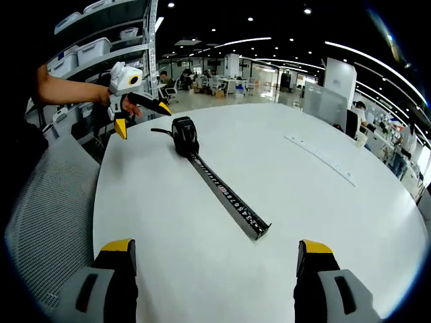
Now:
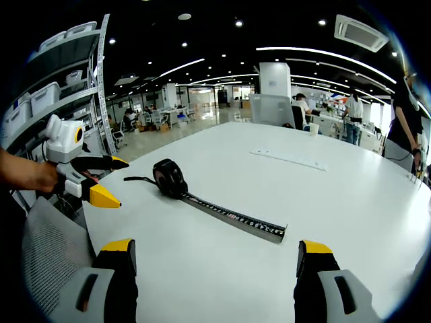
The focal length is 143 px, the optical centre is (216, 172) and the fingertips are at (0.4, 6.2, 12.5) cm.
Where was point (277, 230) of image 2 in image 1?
[258, 224]
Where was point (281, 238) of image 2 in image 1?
[257, 235]
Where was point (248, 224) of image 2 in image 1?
[233, 204]
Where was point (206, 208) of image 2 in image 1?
[204, 173]
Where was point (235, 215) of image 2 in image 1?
[226, 190]
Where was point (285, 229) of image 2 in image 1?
[268, 228]
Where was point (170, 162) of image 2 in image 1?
[188, 120]
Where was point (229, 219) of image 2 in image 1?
[219, 191]
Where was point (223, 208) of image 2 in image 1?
[219, 178]
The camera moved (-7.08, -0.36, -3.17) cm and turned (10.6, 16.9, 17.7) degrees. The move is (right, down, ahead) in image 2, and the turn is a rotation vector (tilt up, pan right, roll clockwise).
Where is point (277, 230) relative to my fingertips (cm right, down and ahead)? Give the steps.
Match in image 1: (258, 224)
Lens distortion: too large to triangulate
Estimated depth ≈ 20.9 cm
Right of the camera ≈ 10.2 cm
Down from the camera ≈ 9.7 cm
Offset = (right, down, depth) - fingertips = (10.2, 9.7, 20.9) - (0.4, 6.2, 12.5) = (9.8, 3.5, 8.4) cm
Between the fingers? no
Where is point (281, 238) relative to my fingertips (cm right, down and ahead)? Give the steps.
Match in image 1: (257, 235)
Lens distortion: too large to triangulate
Estimated depth ≈ 19.8 cm
Right of the camera ≈ 10.6 cm
Down from the camera ≈ 10.8 cm
Offset = (right, down, depth) - fingertips = (10.6, 10.8, 19.8) - (0.4, 6.2, 12.5) = (10.2, 4.6, 7.3) cm
Between the fingers? no
